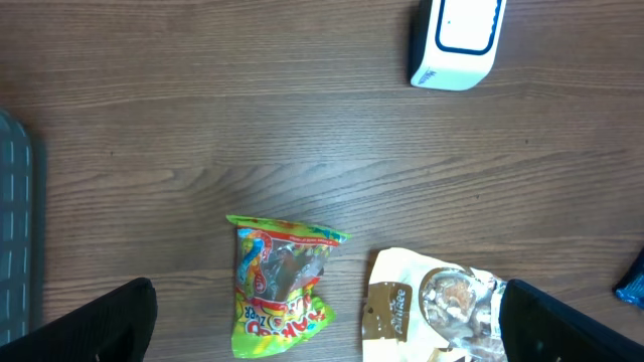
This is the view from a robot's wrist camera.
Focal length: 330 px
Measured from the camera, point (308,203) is 0.415 m away.
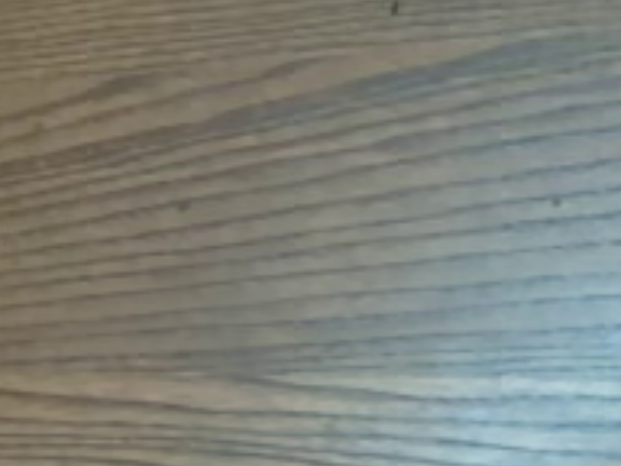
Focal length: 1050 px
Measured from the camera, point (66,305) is 0.412 m away.
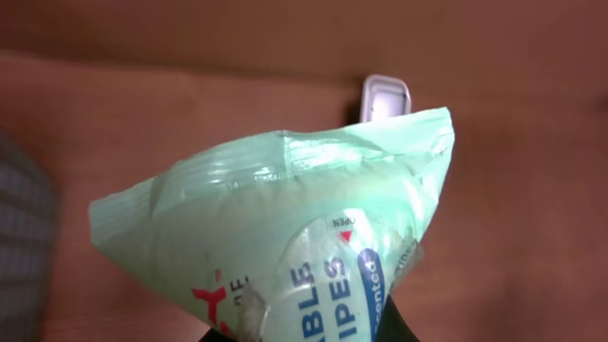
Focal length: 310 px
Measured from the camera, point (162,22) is 0.458 m away.
